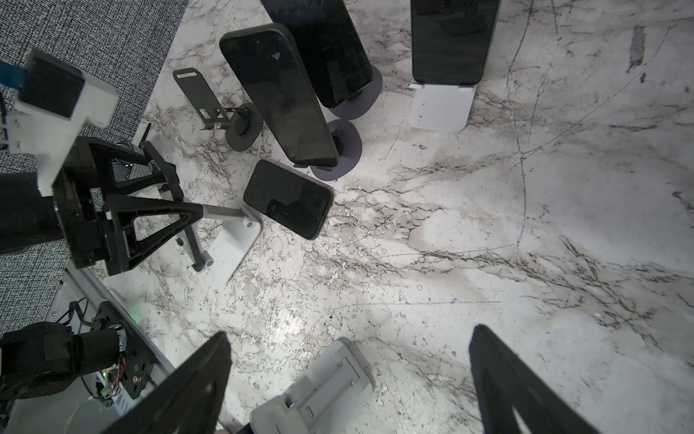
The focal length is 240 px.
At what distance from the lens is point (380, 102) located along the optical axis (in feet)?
1.083

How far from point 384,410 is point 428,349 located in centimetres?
7.9

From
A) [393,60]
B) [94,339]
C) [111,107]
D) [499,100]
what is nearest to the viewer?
[111,107]

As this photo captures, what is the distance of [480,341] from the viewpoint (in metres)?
0.089

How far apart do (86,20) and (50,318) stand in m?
0.641

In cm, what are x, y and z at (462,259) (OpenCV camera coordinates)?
(13.2, 5.1, 25.6)

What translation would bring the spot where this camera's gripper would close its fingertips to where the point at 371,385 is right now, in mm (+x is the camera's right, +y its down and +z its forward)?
(38, 131, 170)

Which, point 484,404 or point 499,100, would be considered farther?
point 499,100

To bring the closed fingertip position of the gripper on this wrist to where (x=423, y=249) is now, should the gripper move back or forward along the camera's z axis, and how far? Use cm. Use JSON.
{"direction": "forward", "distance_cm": 17.9}

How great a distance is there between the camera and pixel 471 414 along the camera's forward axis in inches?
9.02

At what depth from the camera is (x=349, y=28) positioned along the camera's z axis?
0.257 metres

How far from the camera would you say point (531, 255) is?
23.2 cm

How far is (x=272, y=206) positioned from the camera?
364 mm

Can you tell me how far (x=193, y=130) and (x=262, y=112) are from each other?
12.77 inches

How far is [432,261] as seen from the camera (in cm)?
26.7

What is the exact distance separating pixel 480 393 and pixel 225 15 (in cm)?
68.8

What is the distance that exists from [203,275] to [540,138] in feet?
1.607

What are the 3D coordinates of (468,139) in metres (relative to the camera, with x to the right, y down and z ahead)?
(0.149, -0.073, 0.275)

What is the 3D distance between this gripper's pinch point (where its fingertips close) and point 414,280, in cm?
19.9

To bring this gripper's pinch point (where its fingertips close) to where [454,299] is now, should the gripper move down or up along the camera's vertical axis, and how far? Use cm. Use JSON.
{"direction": "down", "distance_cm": 3.9}

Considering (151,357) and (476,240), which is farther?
(151,357)

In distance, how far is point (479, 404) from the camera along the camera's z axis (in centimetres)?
9.0

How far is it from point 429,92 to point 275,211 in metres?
0.254

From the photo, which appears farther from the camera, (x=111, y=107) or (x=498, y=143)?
(x=498, y=143)

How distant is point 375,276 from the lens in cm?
29.0

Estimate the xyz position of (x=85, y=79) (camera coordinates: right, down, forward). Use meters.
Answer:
(-0.184, -0.088, 0.177)

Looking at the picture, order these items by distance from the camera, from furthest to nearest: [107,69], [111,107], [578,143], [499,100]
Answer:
[107,69], [499,100], [578,143], [111,107]
